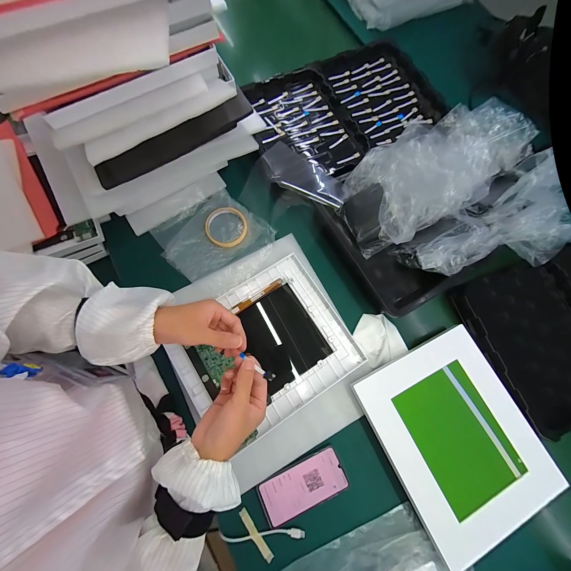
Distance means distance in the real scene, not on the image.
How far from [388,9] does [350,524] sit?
119.2 centimetres

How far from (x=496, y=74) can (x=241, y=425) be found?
100.8 cm

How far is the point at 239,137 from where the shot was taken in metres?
0.465

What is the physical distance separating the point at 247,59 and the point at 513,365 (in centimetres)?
139.8

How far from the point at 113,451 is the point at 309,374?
0.306 metres

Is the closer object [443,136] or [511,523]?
[511,523]

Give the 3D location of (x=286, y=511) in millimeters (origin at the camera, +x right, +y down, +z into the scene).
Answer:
(2, 382, 425)

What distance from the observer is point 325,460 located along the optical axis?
0.441 metres

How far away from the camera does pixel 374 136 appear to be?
0.603 meters

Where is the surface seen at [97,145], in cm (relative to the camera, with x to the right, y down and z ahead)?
(-26.0, -19.5, 34.9)

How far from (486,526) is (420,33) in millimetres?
1159

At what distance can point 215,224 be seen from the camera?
0.554 meters

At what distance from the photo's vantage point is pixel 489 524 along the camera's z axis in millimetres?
391

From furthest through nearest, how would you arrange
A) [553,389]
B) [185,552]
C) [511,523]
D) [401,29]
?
[401,29], [553,389], [511,523], [185,552]

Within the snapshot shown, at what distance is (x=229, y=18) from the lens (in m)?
0.986

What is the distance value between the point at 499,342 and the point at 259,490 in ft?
1.690

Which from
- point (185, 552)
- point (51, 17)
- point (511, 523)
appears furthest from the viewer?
point (511, 523)

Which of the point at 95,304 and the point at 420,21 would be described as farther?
the point at 420,21

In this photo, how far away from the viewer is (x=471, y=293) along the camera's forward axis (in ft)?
1.688

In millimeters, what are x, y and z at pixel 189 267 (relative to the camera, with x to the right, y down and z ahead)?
(-198, -37, 522)

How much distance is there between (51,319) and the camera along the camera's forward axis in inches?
10.66

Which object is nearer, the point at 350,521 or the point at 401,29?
the point at 350,521

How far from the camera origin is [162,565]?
236 millimetres
